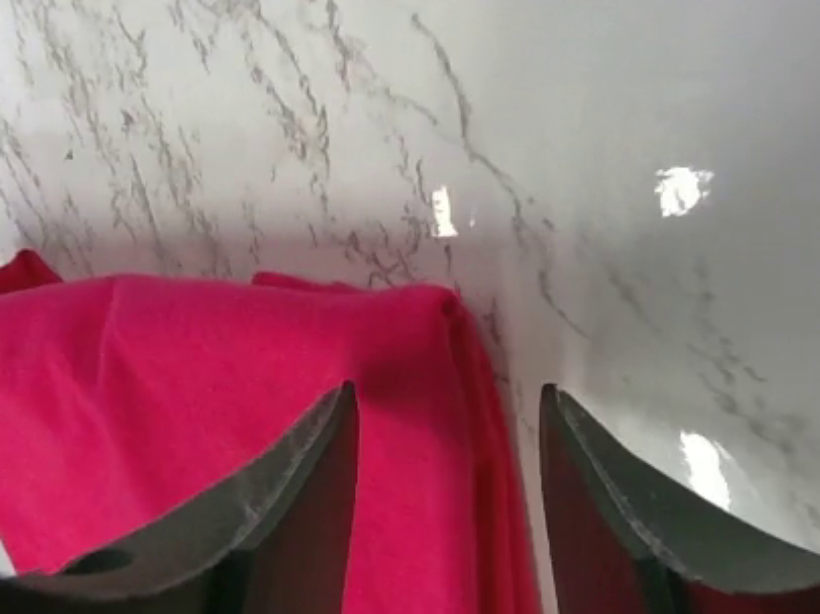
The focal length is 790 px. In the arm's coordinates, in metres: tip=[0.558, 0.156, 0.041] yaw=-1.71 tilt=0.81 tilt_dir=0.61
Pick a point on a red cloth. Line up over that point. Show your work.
Red cloth: pixel (85, 402)
Going straight down, the gripper lands at: (469, 395)
Offset right in the picture ≈ -0.109 m
Offset up in the picture ≈ -0.022 m
Picture right, in the arm's axes = (cos(yaw), sin(yaw)) = (cos(-1.71), sin(-1.71)) = (-0.139, -0.990)
Picture up, in the arm's axes = (-sin(yaw), cos(yaw)) = (0.990, -0.139)
Move = offset right × picture right + offset up × picture up = -0.109 × (-0.139, -0.990) + (-0.022) × (0.990, -0.139) = (-0.007, 0.111) m
New position = tip + move = (0.558, 0.156) + (-0.007, 0.111) = (0.551, 0.267) m
Length of the move = √((-0.007)² + 0.111²) = 0.111 m
Lined up to begin with (within 0.02 m)? 0.111 ≥ 0.02, so no
